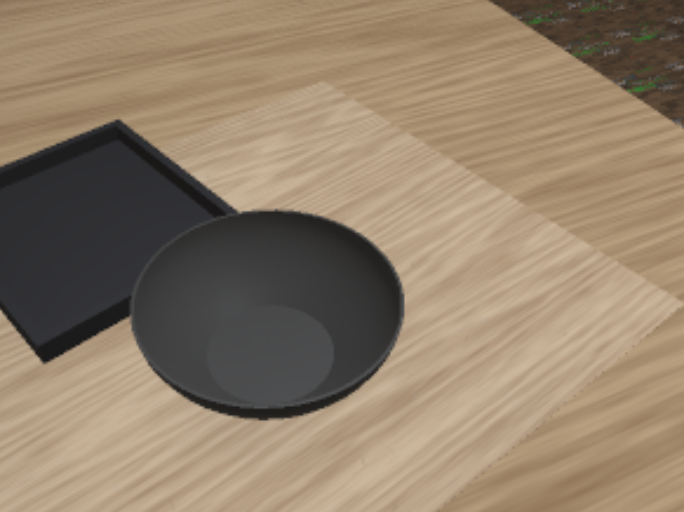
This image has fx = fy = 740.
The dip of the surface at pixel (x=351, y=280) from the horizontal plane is 52°.
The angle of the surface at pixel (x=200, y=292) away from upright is 44°.
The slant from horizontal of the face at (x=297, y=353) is 0°.
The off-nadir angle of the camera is 47°.
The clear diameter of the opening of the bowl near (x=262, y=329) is 0.148 metres.
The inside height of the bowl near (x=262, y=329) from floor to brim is 0.049 metres.
